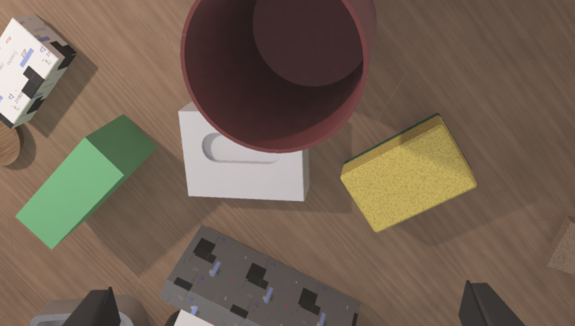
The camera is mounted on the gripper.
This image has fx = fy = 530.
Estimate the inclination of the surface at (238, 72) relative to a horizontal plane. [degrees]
90
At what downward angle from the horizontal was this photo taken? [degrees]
66
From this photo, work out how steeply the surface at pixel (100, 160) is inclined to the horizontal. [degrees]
0
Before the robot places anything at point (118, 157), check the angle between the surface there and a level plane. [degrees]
90
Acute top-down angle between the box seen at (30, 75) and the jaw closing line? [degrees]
47
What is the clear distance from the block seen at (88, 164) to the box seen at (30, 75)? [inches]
2
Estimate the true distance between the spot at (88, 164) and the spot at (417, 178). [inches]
10
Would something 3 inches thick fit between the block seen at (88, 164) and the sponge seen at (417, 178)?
yes
